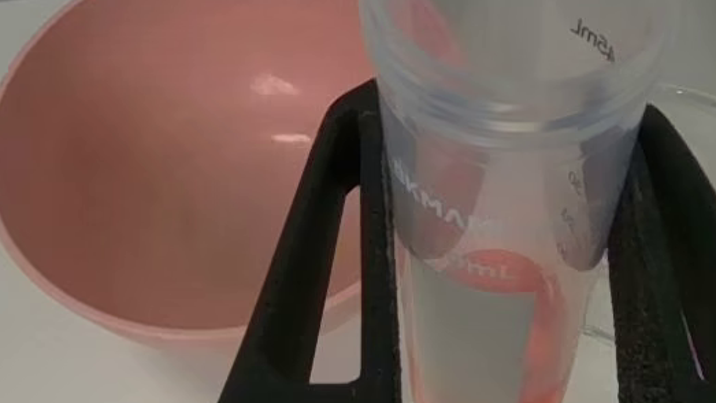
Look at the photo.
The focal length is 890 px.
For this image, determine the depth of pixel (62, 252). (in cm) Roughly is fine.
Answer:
29 centimetres
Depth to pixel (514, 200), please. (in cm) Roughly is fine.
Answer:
10 centimetres
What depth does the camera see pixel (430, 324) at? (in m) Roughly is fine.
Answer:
0.13 metres
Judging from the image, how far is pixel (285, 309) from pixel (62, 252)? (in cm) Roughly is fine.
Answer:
22 centimetres
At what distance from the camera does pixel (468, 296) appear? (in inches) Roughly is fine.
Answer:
5 inches
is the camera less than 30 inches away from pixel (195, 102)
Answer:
yep
